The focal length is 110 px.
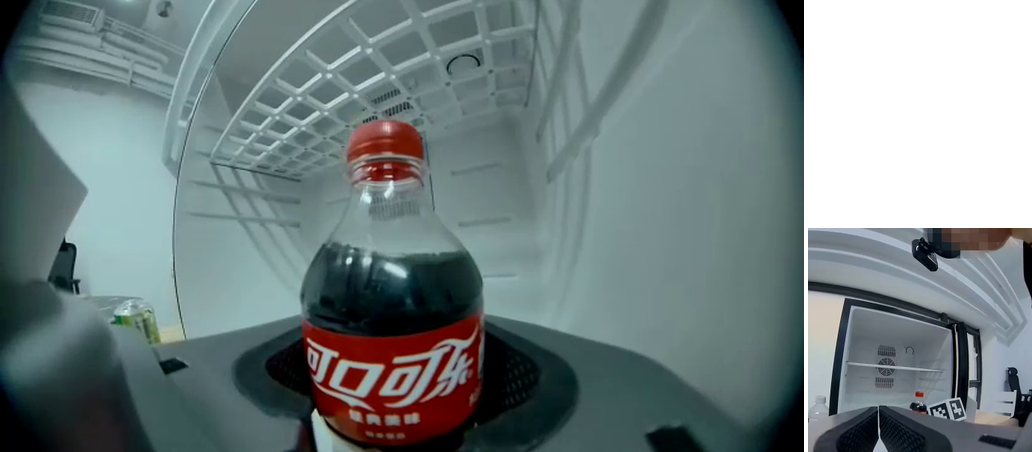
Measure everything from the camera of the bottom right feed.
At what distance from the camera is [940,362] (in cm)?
47.6

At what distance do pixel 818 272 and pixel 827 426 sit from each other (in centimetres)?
112.9

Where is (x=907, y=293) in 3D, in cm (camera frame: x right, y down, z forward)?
(-10.3, -47.0, 111.4)

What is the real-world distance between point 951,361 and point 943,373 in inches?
2.20

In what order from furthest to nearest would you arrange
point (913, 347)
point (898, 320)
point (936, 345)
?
point (913, 347) > point (936, 345) > point (898, 320)

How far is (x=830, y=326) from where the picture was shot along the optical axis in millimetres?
752

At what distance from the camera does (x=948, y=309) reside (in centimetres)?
147.0

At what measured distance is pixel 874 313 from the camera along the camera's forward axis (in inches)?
11.97

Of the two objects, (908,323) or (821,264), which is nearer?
(908,323)

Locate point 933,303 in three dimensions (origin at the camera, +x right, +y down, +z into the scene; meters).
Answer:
(0.160, -0.410, 1.329)

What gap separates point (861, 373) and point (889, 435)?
40.2 centimetres

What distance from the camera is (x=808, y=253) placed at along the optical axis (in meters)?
0.470

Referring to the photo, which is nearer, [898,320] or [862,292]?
[898,320]

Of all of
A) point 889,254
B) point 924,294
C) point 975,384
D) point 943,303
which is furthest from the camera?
point 975,384

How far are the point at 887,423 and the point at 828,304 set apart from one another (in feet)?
3.694

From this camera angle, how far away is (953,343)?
18.02 inches

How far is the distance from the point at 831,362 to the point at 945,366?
833 millimetres

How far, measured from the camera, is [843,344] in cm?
22.6

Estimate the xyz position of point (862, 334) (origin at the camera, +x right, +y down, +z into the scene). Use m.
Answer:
(-0.234, -0.026, 0.421)

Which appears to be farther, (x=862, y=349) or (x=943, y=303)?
(x=943, y=303)

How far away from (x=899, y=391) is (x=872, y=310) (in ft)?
1.300

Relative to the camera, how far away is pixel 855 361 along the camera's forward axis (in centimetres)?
40.6

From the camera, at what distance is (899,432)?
7.2cm
